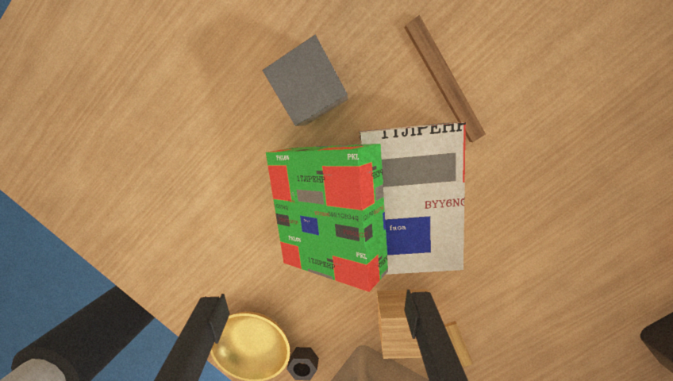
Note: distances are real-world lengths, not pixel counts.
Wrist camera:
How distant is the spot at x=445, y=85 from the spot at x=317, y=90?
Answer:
12 centimeters
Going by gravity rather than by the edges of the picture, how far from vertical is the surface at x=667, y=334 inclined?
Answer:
0 degrees
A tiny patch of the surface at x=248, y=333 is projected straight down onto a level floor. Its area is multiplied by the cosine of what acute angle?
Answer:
0 degrees
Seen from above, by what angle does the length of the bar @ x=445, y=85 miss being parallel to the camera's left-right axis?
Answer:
55 degrees
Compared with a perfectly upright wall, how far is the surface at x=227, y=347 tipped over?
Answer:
50 degrees
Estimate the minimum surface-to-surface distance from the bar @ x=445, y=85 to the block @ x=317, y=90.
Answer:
7 centimeters
